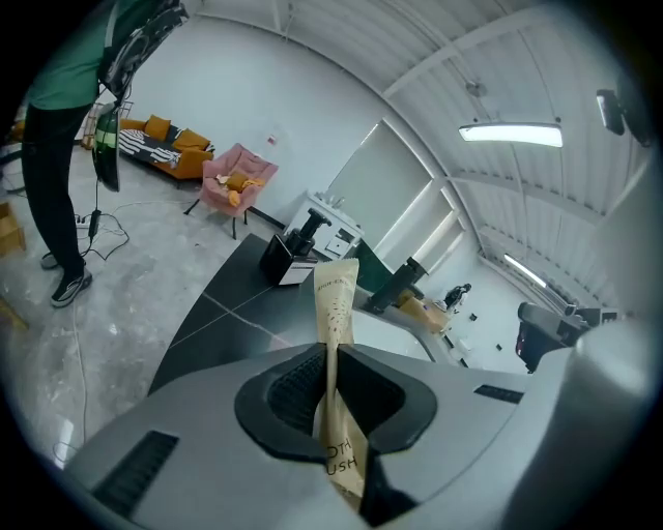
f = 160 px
Depth of the point at x=240, y=316 from the viewer? (Unit: feet)
Depth: 0.7 feet.
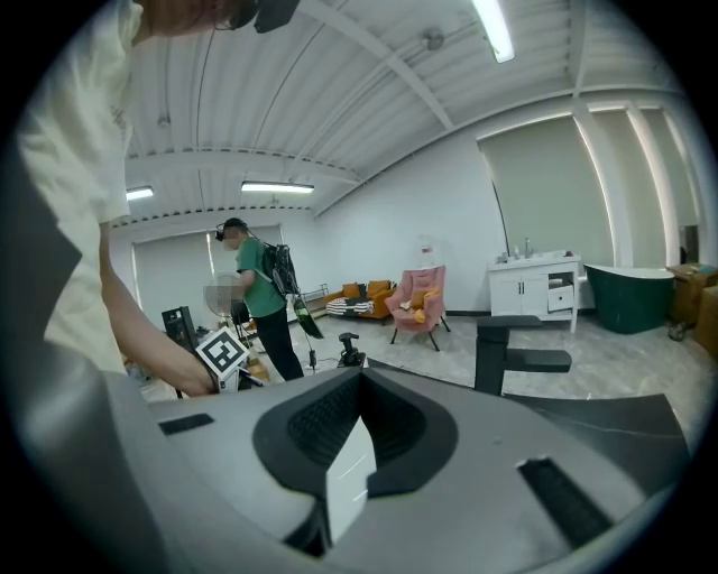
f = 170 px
Depth of the point at x=328, y=191 from the viewer? (Unit: feet)
Depth: 12.4 feet.
